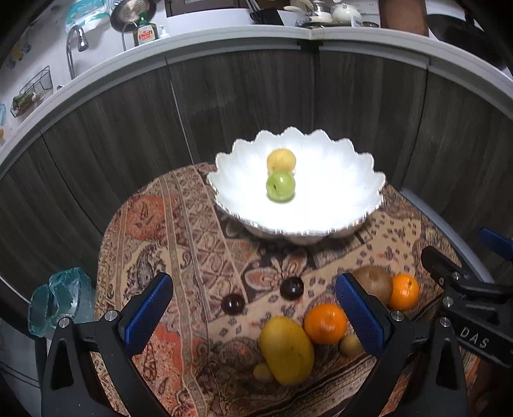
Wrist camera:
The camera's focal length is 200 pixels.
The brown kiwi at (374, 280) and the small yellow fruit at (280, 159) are 25 cm apart.
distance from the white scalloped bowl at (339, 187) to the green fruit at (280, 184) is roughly 12 cm
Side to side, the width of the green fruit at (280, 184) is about 5 cm.
